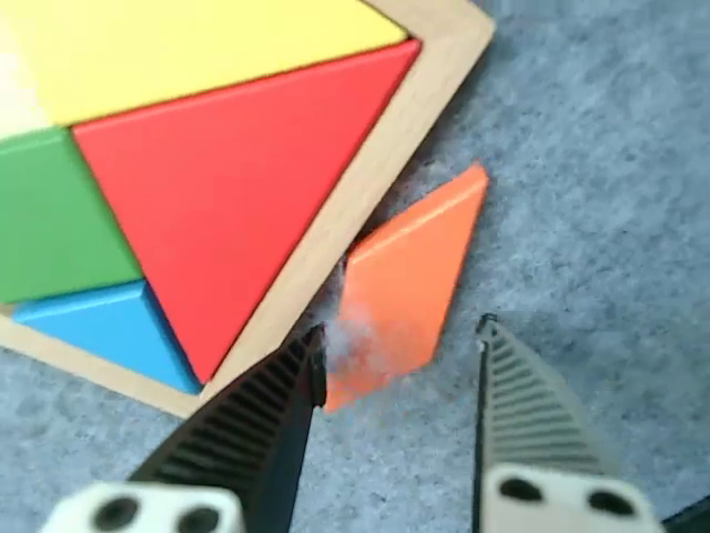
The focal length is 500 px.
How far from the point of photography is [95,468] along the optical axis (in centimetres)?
15.8

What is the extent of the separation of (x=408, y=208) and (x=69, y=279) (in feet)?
0.256

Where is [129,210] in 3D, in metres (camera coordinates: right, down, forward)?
(-0.048, -0.012, 0.106)

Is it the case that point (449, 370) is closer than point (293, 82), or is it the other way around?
point (293, 82)

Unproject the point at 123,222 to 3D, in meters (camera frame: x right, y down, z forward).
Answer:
(-0.049, -0.010, 0.107)

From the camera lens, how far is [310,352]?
0.381 feet

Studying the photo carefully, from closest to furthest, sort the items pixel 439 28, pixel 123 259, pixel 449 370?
1. pixel 439 28
2. pixel 123 259
3. pixel 449 370

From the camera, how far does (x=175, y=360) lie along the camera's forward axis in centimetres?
12.5

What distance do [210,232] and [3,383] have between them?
0.285 ft

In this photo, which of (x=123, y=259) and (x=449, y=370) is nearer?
(x=123, y=259)

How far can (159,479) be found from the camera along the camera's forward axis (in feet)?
0.261

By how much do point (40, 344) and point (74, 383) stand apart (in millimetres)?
22

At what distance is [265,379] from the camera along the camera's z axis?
106 millimetres

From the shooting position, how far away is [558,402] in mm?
92

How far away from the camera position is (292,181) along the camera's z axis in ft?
0.338

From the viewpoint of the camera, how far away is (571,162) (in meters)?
0.108

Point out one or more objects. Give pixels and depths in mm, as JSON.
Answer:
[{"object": "grey carpet", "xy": [599, 189], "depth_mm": 111}, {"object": "wooden tray", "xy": [416, 106], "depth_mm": 96}, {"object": "orange parallelogram", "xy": [409, 272], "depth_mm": 112}]
